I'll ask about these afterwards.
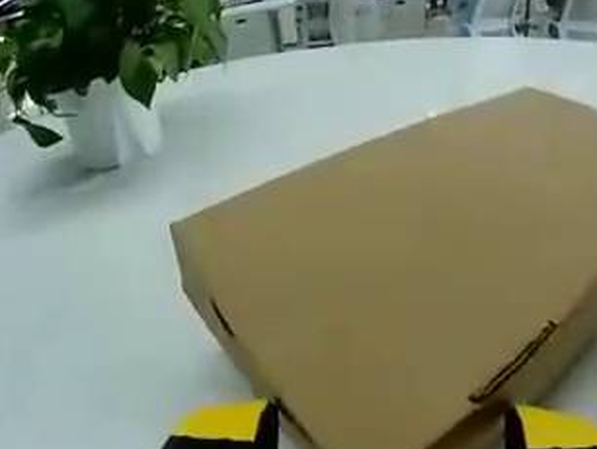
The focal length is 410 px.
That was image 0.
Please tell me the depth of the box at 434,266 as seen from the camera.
13.7 cm

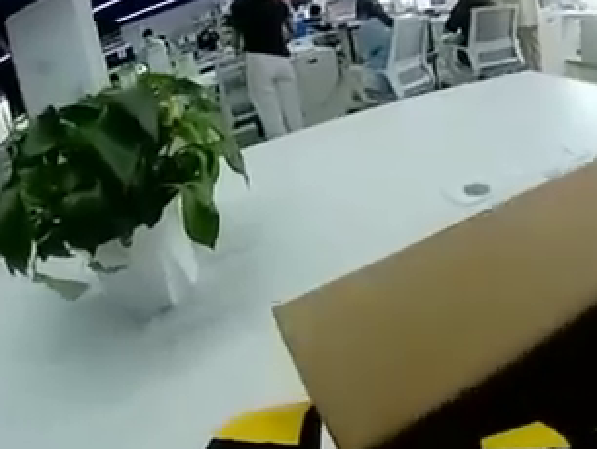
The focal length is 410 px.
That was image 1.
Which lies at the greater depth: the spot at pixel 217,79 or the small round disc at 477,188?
the spot at pixel 217,79

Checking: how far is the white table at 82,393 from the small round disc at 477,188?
62.5 cm

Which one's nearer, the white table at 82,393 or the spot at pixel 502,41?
the white table at 82,393

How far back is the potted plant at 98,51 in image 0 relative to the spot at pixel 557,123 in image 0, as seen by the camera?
18.4 cm

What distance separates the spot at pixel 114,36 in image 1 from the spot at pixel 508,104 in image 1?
650.7 cm

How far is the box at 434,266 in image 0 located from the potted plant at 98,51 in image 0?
45.4 cm

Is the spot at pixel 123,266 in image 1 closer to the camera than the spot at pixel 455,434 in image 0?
no

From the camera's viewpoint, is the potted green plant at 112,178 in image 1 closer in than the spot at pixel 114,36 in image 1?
yes

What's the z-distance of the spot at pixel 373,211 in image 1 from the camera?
60.4 cm

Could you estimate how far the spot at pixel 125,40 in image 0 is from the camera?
42.9 cm

